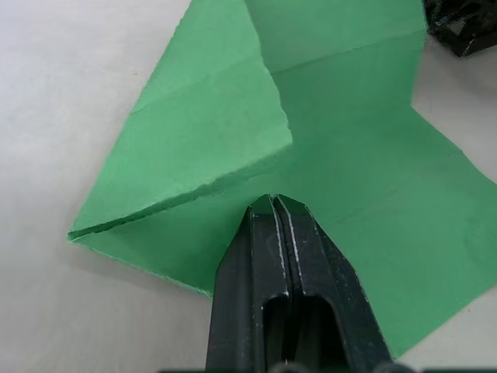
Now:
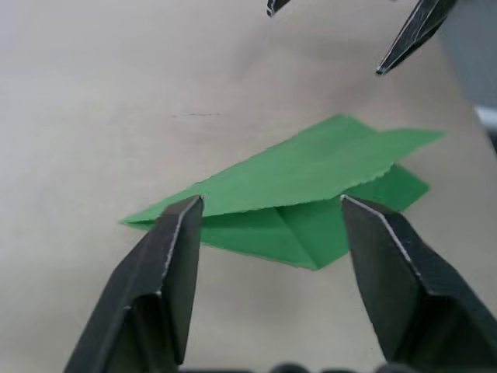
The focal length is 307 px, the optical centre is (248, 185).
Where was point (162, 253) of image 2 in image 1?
on the gripper
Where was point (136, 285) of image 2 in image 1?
on the gripper
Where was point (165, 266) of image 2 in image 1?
on the gripper
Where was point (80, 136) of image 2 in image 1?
[52, 59]
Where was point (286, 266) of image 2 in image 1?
hidden
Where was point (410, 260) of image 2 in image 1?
on the gripper
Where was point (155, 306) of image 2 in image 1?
on the gripper
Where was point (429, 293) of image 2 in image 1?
on the gripper
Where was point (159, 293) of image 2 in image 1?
on the gripper
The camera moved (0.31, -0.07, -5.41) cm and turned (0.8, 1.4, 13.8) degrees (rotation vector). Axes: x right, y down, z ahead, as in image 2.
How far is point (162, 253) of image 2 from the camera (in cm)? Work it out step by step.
In image 1: it moves with the camera, so can't triangulate
Estimated depth ~ 6.4 cm
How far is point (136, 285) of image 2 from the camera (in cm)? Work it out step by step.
In image 1: it moves with the camera, so can't triangulate
Estimated depth ~ 5.8 cm
